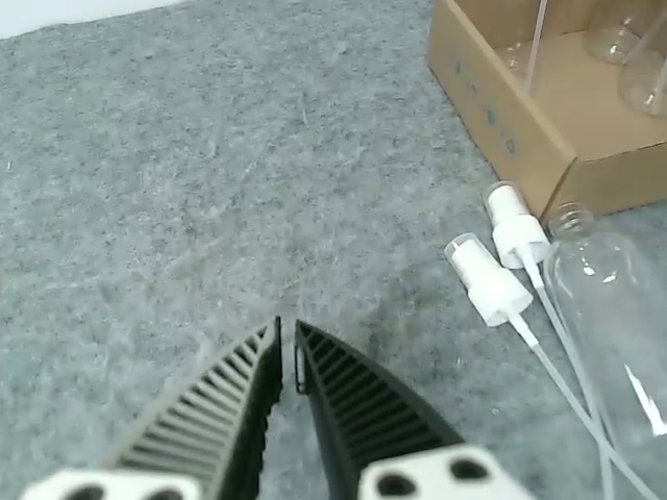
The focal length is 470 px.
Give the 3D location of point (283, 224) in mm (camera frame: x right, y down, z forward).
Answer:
(-26, -15, 259)

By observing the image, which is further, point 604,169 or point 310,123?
point 310,123

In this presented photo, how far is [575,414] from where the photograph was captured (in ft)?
0.644

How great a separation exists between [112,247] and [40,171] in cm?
8.5

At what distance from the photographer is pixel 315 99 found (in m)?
0.316

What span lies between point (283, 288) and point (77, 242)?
12.1cm

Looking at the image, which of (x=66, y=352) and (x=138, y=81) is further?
(x=138, y=81)

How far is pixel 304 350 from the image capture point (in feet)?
0.393

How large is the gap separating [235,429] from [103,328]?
0.171 meters

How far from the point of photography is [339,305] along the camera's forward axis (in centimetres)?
22.9

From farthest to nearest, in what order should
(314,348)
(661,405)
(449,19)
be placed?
(449,19)
(661,405)
(314,348)

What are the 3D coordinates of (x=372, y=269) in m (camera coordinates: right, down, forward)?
(0.021, 0.009, 0.239)

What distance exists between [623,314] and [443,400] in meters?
0.094

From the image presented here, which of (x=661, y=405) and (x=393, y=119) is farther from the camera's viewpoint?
(x=393, y=119)

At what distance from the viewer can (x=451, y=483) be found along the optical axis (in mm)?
72

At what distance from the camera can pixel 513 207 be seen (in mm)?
234

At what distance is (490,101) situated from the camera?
0.253 meters

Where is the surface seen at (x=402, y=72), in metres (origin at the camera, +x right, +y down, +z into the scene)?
(0.049, -0.124, 0.326)

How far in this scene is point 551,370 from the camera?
207 millimetres

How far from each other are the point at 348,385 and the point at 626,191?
0.196 metres

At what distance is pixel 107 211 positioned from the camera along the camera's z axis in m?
0.271

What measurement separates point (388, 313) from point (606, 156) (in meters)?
0.117

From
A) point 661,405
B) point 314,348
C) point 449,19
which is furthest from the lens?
point 449,19
